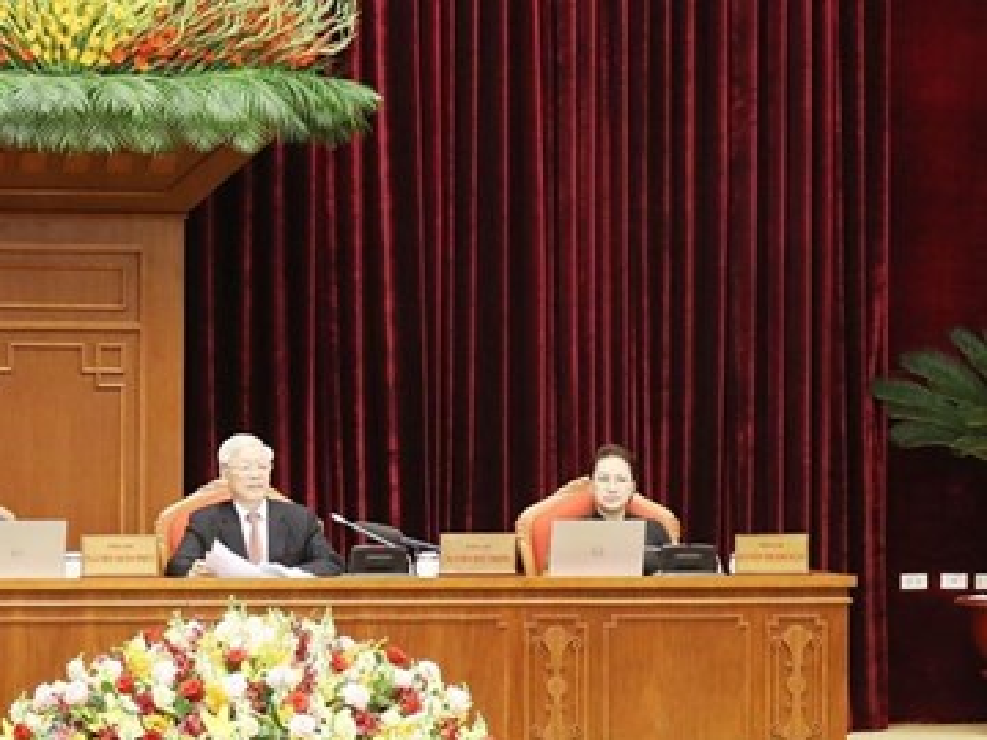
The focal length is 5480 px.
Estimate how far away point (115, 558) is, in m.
17.129
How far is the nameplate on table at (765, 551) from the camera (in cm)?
1762.1
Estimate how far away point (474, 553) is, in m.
17.338
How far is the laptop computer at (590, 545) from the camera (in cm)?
1754.7
